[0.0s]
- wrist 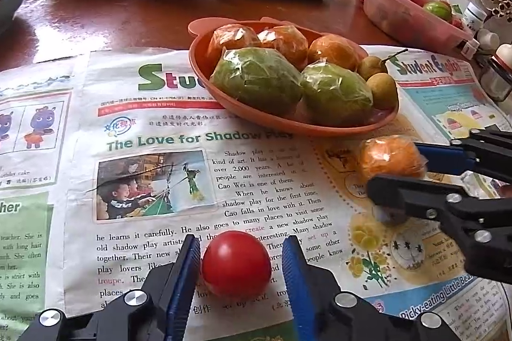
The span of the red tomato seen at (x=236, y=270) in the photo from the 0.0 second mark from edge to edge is 2.8 centimetres.
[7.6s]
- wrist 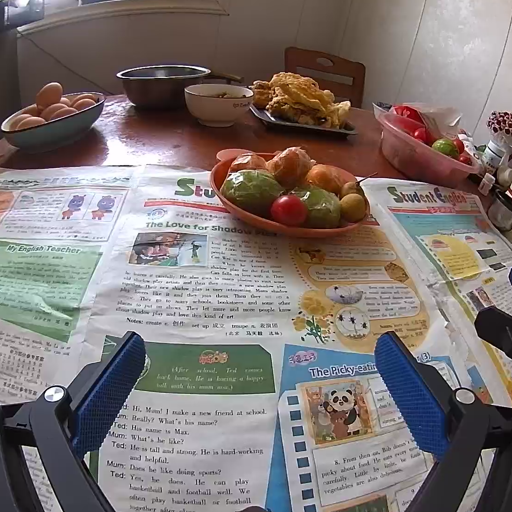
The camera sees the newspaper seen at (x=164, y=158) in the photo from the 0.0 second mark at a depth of 15.4 centimetres.
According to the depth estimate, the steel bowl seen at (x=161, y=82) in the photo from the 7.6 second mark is 40.5 centimetres from the camera.
